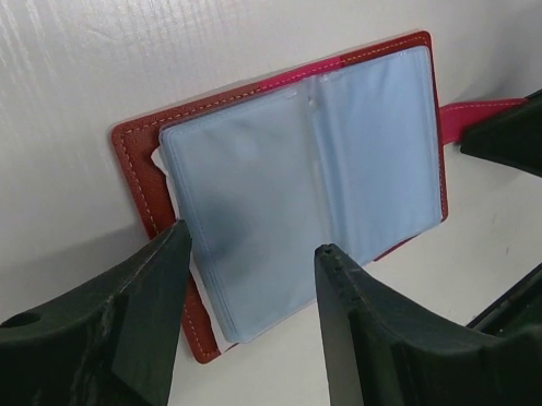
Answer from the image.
Of point (205, 18) and point (385, 255), the one sitting further away is point (385, 255).
The camera is separated from point (161, 38) by 14 cm.
Point (443, 130) lies at roughly 23 cm from the camera.
The photo places point (420, 90) at a depth of 20 cm.
